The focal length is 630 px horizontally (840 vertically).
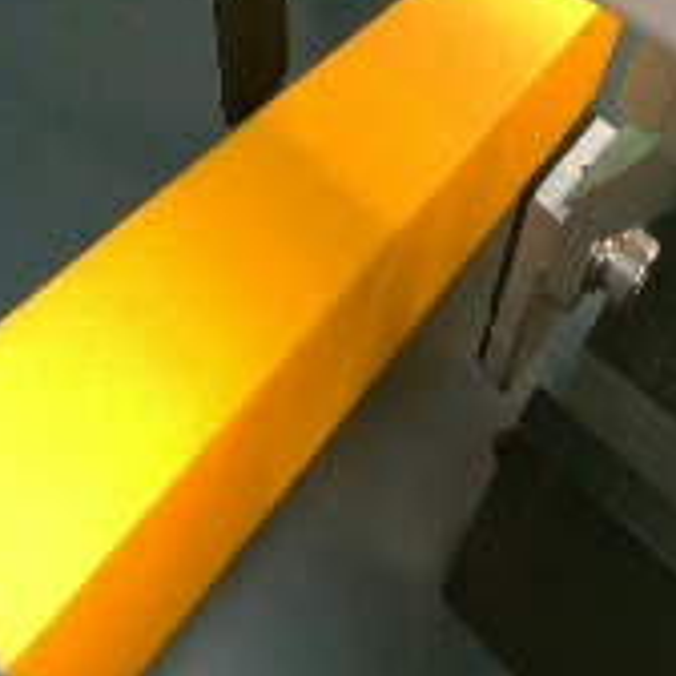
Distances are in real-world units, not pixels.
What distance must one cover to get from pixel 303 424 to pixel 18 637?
0.058 m

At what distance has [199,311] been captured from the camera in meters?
0.104

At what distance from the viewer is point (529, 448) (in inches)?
3.38

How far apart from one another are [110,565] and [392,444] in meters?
0.069

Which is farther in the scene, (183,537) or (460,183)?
(460,183)

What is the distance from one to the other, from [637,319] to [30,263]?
0.474ft

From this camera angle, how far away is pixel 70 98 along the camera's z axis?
7.28 inches

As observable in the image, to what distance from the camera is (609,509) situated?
0.081 meters

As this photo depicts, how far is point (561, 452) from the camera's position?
0.084 meters

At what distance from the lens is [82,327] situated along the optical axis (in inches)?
3.96

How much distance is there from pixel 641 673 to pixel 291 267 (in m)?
0.072

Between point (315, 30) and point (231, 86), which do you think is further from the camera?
point (315, 30)

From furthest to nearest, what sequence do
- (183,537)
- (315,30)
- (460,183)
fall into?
(315,30)
(460,183)
(183,537)

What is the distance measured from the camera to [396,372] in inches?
5.85

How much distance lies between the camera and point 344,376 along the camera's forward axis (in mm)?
128

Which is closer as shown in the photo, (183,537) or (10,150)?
(183,537)

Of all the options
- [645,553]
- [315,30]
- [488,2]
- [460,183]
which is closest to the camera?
[645,553]

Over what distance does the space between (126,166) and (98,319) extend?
0.081 meters

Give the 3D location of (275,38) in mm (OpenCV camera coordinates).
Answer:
(-15, -56, 154)

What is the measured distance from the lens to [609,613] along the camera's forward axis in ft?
0.296

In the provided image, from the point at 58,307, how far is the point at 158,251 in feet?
0.059

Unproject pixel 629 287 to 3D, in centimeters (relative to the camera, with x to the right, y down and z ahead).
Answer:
(5.0, -0.6, 10.9)

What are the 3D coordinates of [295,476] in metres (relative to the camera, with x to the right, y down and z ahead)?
(-0.009, 0.022, 0.131)
